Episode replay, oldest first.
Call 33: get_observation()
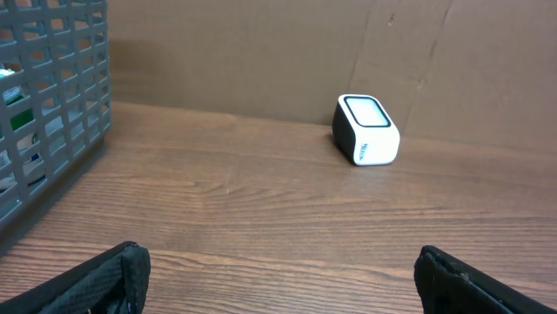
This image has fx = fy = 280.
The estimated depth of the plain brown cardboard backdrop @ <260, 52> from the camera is 0.559 m.
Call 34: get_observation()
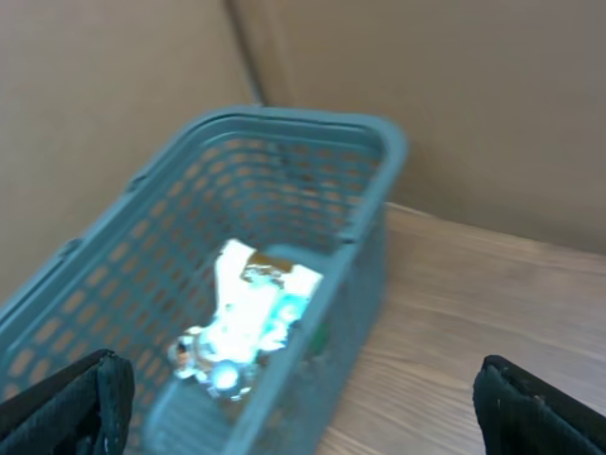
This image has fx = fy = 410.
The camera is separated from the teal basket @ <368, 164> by 0.473 m.
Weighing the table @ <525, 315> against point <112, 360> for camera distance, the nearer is point <112, 360>.
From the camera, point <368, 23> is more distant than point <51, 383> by 0.458 m.
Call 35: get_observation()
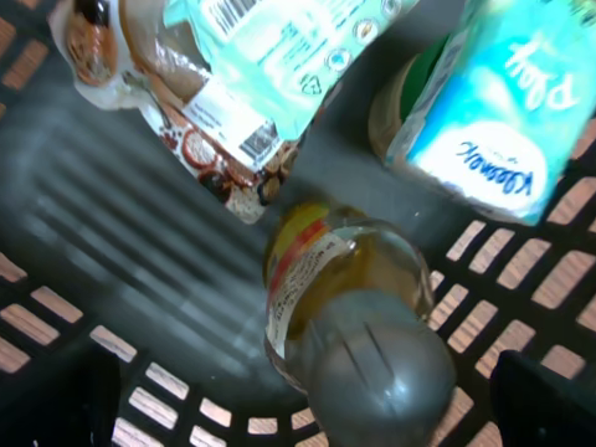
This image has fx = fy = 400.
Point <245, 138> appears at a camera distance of 0.200 m.
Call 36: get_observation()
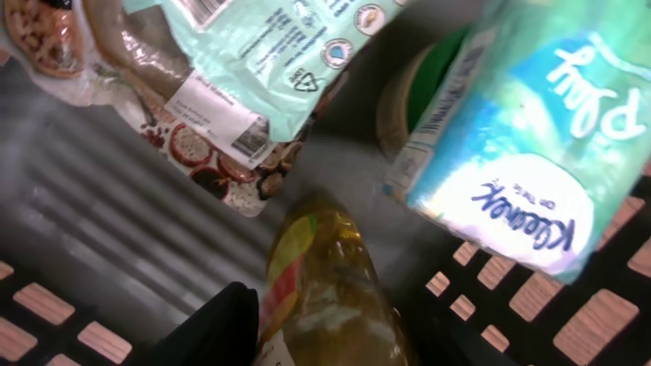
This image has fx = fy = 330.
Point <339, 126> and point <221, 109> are 0.069 m apart.
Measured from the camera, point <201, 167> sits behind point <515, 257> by 0.078 m.
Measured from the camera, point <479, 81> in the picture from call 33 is 0.583 m away.
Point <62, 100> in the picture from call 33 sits 0.287 m from the camera.
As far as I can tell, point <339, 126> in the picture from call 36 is 0.185 m from the camera.
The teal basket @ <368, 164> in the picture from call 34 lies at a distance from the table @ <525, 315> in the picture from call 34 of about 0.304 m.
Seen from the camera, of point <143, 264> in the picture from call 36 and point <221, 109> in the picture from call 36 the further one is point <143, 264> in the picture from call 36.
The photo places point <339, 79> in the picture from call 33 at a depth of 0.583 m.
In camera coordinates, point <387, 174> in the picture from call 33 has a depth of 0.477 m.
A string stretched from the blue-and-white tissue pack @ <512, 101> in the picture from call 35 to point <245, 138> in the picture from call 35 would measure 0.119 m.
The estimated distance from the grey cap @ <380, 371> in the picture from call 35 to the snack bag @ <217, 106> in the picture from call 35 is 0.149 m.
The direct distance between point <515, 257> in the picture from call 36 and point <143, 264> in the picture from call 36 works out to 0.189 m.
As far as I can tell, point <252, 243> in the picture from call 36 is 0.193 m from the camera.
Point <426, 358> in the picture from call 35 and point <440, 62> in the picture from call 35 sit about 0.109 m from each other.
